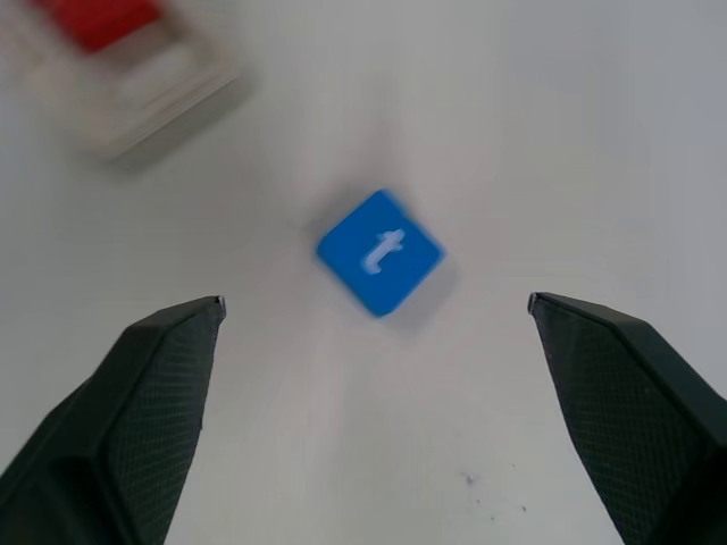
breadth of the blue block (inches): 1.4
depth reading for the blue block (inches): 6.5
